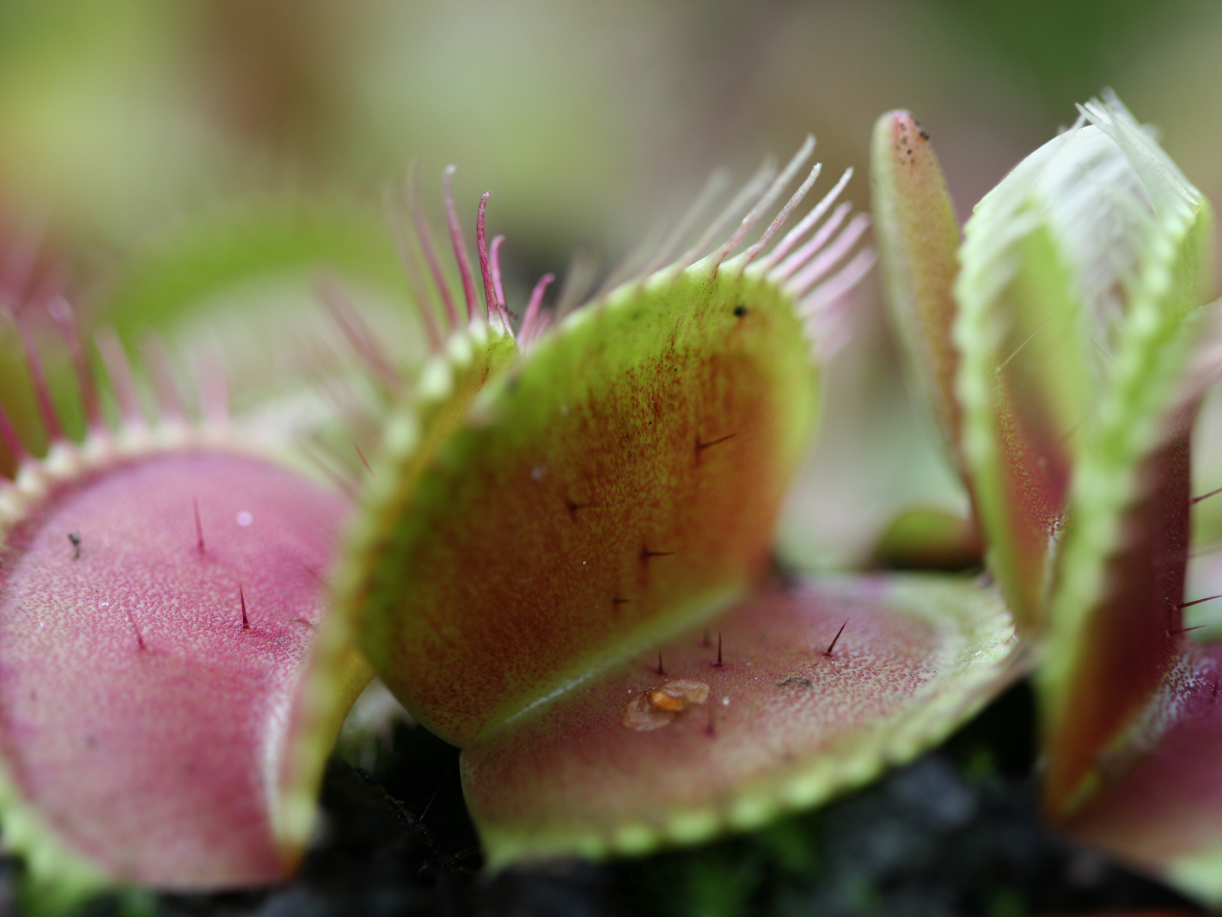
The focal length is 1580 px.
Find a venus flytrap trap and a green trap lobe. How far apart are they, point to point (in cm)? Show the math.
Venus flytrap trap: pixel (644, 559), depth: about 5.9 cm
Green trap lobe: pixel (593, 501), depth: about 5.5 cm
Offset across the image: about 0.3 cm
Depth offset = 5.9 - 5.5 = 0.4 cm
Total distance = sqrt(offset across the image^2 + depth offset^2) = sqrt(0.3^2 + 0.4^2) = 0.5 cm
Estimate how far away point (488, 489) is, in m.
0.051
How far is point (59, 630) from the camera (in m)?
0.056
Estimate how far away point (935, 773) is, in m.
0.050
